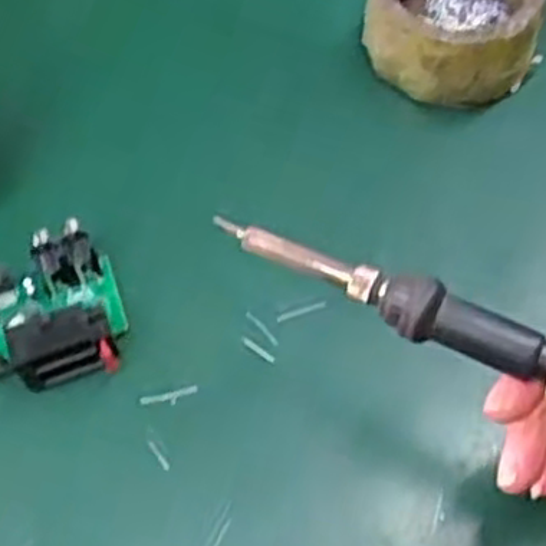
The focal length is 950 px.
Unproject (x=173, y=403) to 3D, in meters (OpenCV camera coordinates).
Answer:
(-0.043, 0.054, 0.411)

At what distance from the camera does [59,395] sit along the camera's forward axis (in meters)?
0.41

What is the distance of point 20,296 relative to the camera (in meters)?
0.43

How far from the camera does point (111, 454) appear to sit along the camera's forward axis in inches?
15.89

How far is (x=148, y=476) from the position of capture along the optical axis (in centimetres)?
40.1

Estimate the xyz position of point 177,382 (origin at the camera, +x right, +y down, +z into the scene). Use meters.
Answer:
(-0.041, 0.046, 0.415)

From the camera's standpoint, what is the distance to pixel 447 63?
0.44 m

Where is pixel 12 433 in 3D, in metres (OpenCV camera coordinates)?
(-0.111, 0.067, 0.409)

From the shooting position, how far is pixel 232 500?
398 mm

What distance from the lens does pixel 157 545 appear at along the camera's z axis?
15.37 inches

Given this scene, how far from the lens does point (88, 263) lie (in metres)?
0.42

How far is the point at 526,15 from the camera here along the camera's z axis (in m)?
0.44
